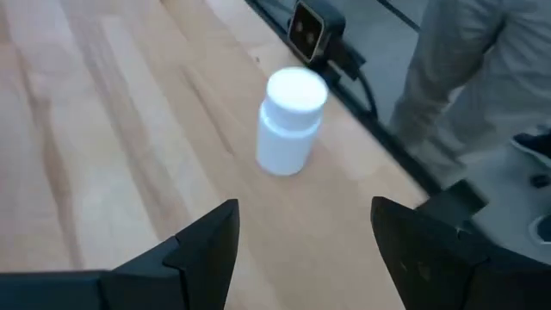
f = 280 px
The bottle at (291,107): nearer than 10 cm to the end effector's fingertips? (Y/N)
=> Y
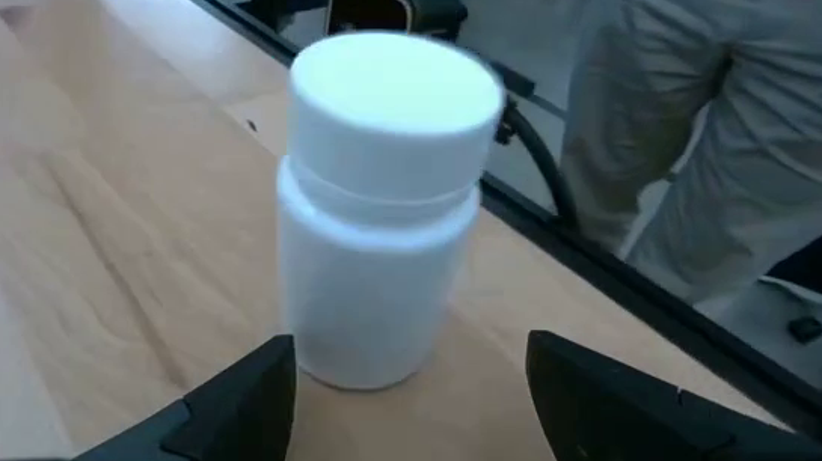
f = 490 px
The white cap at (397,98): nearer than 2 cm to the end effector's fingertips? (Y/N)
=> N
